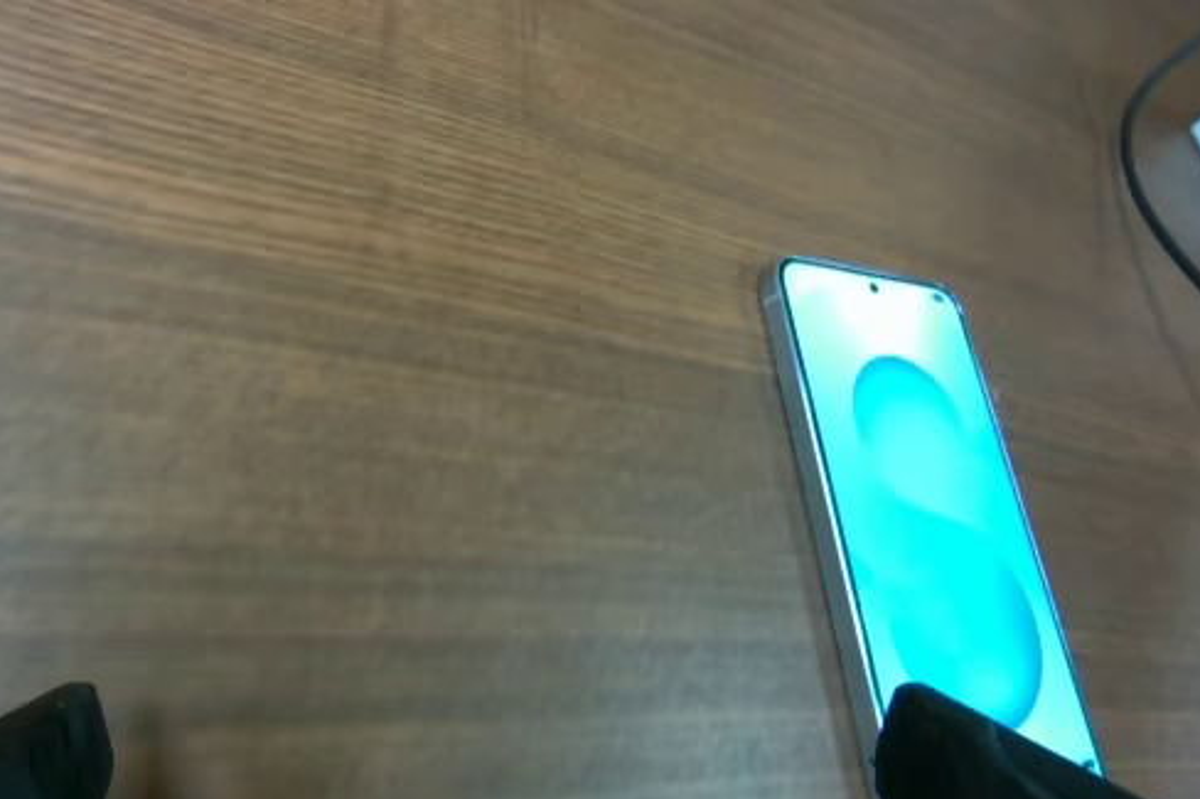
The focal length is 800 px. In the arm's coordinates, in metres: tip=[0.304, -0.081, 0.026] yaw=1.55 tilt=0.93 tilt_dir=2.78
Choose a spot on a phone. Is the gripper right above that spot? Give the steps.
Phone: at (930, 564)
Going straight down, the gripper lands at: (391, 739)
Offset right in the image ≈ 0.127 m
Offset up in the image ≈ 0.042 m
Image right, in the arm's axes = (cos(yaw), sin(yaw)) = (cos(1.55), sin(1.55)) = (0.021, 1.000)
Image up, in the arm's axes = (-sin(yaw), cos(yaw)) = (-1.000, 0.021)
Move = offset right * image right + offset up * image up = 0.127 * (0.021, 1.000) + 0.042 * (-1.000, 0.021) = (-0.039, 0.128) m
Goal = tip + move = (0.304, -0.081) + (-0.039, 0.128) = (0.265, 0.047) m
Length of the move = sqrt((-0.039)^2 + 0.128^2) = 0.134 m
Lined up (within 0.02 m)? 0.134 >= 0.02, so no
